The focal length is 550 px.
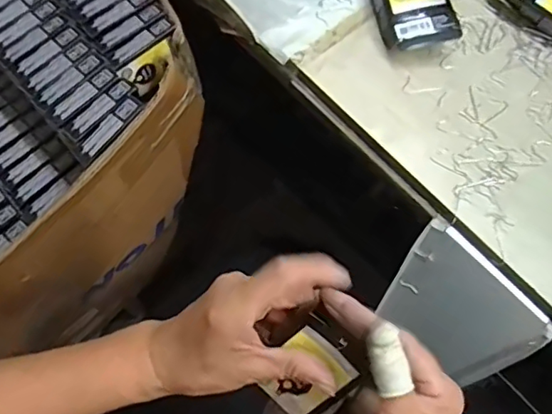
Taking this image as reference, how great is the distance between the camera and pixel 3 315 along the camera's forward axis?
1.687ft

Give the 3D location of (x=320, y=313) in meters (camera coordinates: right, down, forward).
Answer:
(0.027, 0.065, 0.334)

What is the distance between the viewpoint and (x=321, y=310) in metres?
0.333

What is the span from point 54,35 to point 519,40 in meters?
0.416

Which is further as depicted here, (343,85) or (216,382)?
(343,85)

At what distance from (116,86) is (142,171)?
0.304ft

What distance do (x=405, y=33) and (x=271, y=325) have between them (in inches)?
10.39

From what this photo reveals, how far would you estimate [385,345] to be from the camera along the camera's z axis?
0.972 feet

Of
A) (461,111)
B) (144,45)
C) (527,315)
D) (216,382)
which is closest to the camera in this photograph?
(216,382)

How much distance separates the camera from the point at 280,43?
468mm

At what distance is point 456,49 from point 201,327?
0.321 metres

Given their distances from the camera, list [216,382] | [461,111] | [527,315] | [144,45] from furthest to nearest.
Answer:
[144,45] > [461,111] > [527,315] > [216,382]

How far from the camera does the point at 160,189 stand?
0.626m

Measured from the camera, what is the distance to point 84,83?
483 mm

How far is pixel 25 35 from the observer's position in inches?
19.64

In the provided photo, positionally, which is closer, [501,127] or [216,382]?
[216,382]

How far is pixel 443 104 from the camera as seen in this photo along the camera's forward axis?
1.465ft

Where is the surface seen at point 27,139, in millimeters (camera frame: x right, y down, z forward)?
(-239, -65, 527)

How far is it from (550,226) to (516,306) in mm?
65

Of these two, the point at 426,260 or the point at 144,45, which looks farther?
the point at 144,45

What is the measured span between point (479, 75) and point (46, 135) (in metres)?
0.403

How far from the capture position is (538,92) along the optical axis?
1.477 ft

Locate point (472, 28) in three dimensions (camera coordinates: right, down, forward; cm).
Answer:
(17.2, -15.6, 47.3)
